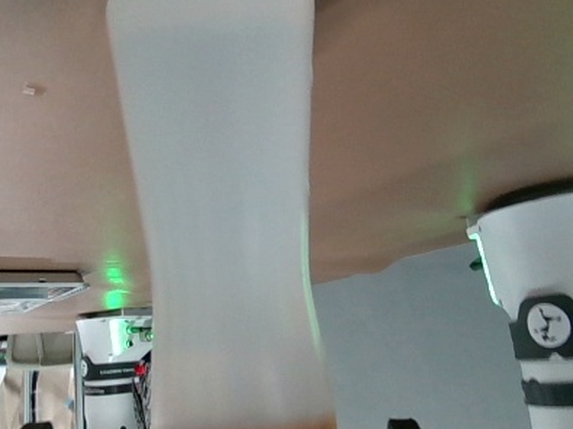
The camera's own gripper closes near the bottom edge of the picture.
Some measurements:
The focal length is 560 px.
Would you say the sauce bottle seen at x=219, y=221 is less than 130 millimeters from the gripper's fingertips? Yes.
